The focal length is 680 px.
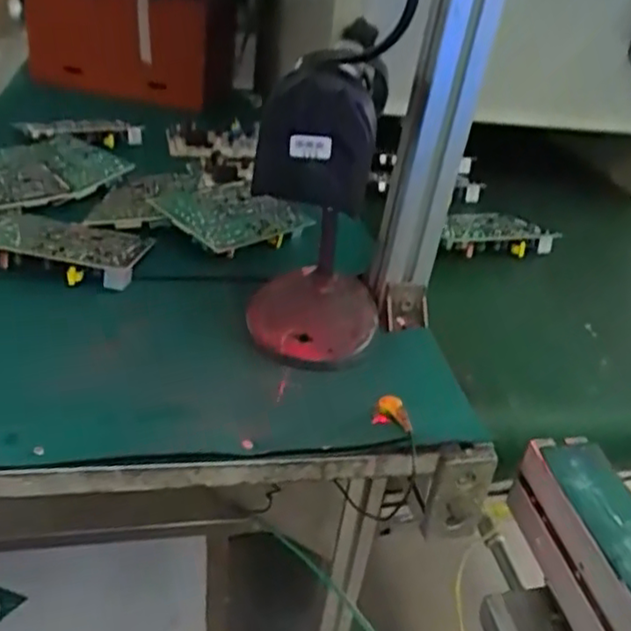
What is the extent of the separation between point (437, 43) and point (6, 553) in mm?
652

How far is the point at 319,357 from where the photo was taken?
518 millimetres

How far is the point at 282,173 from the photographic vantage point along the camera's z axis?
16.57 inches

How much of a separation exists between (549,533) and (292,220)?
1.259ft

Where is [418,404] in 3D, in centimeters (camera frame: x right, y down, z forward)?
(7.3, 6.3, 47.8)

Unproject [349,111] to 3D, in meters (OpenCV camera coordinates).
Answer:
(0.020, -0.123, 0.407)

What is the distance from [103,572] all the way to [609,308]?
0.633 metres

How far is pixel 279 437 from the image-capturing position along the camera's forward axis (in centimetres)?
45.1

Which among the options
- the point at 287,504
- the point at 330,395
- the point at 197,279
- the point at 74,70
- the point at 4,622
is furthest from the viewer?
the point at 74,70

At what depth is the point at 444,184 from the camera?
1.762 ft

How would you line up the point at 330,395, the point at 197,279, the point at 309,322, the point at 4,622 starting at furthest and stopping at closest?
the point at 4,622 → the point at 197,279 → the point at 309,322 → the point at 330,395

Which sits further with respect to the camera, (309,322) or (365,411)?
(309,322)

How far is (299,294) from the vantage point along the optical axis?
0.573 metres

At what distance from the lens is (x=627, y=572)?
352 millimetres

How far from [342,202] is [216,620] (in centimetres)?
71.3

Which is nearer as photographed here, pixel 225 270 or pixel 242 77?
pixel 225 270

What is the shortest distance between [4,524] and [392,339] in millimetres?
443

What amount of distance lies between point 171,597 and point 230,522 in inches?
6.44

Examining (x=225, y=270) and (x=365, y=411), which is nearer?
(x=365, y=411)

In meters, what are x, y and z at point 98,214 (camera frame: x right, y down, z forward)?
(-0.206, -0.096, 0.643)

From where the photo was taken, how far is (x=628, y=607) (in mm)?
344

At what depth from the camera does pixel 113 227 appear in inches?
24.66

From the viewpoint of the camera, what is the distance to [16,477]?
0.395 meters
